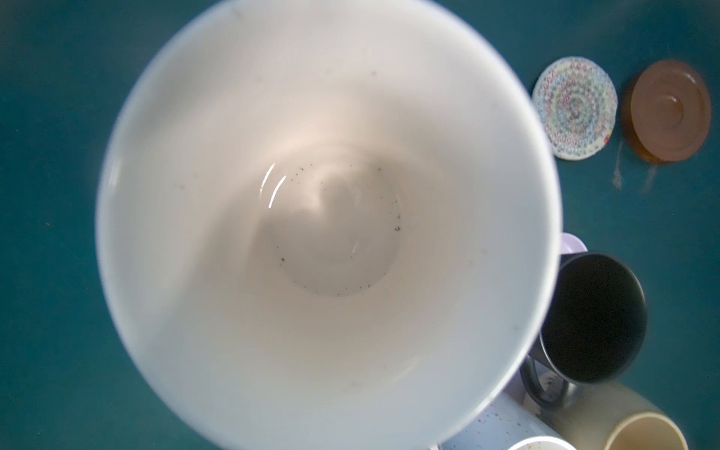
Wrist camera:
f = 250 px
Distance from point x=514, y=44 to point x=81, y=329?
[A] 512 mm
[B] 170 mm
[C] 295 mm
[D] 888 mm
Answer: A
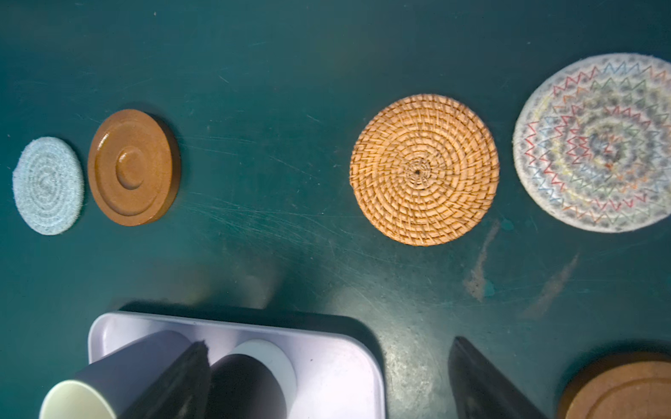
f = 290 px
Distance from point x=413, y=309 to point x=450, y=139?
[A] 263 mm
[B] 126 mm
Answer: B
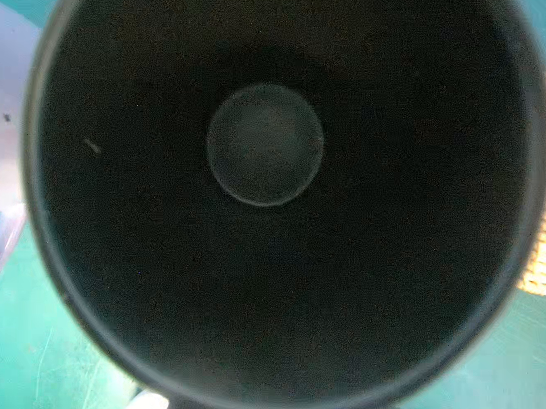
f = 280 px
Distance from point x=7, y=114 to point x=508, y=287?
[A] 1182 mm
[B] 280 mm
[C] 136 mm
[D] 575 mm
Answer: C
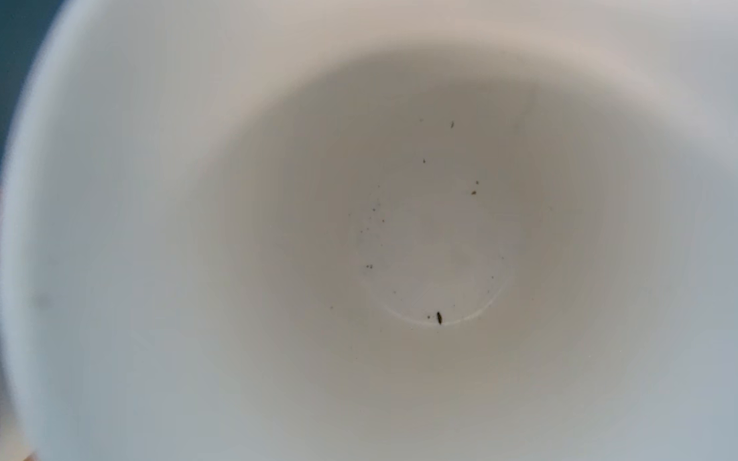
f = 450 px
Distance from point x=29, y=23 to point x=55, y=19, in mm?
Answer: 8 mm
